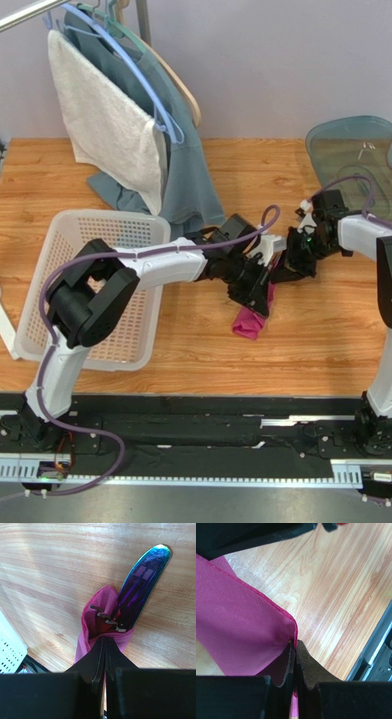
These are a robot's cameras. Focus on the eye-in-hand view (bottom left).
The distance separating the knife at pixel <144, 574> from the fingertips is 73 millimetres.
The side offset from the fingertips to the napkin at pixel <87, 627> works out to 14 millimetres left.
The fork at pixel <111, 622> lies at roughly 130 millimetres from the camera.
